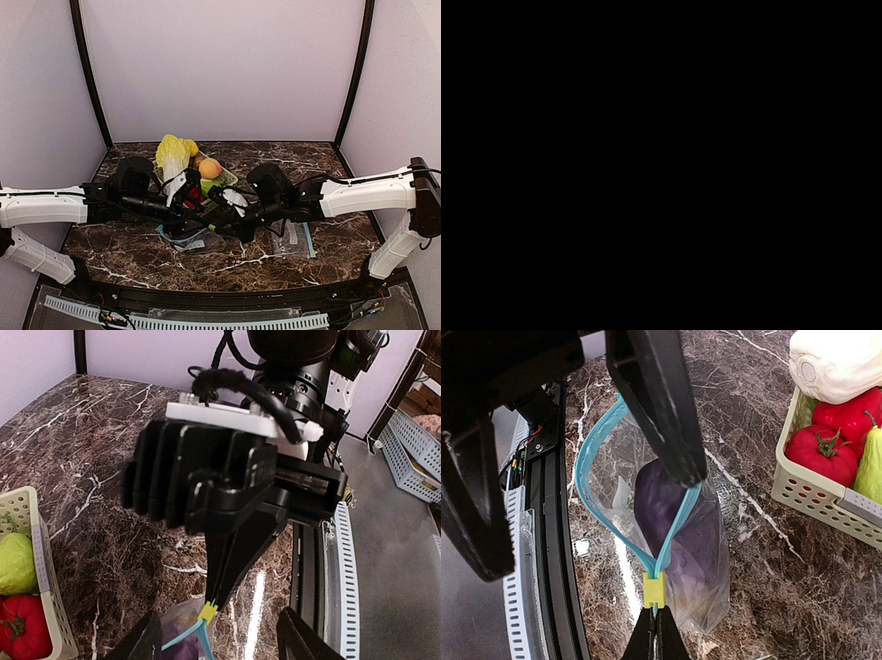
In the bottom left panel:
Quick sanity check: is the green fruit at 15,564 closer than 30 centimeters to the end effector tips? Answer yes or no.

Yes.

